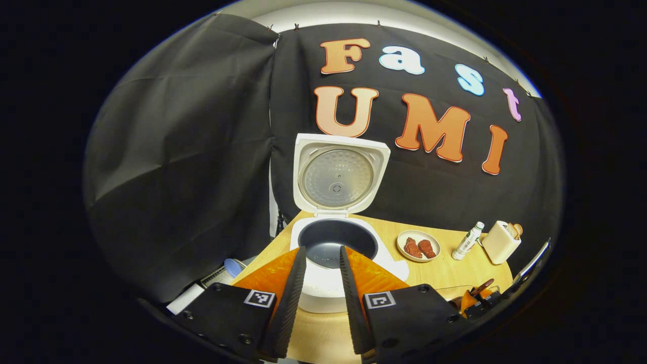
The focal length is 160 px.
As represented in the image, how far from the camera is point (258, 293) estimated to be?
0.061 m

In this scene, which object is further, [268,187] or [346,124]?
[268,187]

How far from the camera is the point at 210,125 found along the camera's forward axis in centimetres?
51.9

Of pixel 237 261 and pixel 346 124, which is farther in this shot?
pixel 237 261

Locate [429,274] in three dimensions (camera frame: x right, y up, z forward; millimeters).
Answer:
(379, -366, 387)

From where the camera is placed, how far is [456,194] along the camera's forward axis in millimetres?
578

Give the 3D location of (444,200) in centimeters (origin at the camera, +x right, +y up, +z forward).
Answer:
(59.5, -9.8, 62.0)

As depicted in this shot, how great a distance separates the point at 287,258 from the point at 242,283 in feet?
0.162

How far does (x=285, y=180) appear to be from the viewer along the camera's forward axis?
3.430 feet

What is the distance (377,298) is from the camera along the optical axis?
0.197 feet

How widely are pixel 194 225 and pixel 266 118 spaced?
767 mm

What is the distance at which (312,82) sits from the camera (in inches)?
28.66

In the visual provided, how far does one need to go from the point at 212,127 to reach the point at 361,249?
2.531ft

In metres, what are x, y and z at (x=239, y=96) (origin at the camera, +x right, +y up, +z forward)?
(-0.400, 0.473, 0.607)

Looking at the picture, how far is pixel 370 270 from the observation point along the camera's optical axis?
99 mm

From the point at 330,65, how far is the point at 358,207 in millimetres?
812

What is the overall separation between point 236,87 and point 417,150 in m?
0.911

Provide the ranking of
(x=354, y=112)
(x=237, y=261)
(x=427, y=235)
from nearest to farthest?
(x=427, y=235), (x=354, y=112), (x=237, y=261)

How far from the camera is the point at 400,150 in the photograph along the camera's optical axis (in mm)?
672

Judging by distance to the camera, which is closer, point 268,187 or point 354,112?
point 354,112

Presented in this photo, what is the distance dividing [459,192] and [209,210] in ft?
3.977

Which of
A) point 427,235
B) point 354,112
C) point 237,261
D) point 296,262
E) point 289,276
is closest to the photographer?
point 289,276

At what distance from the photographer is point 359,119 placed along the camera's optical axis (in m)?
0.713
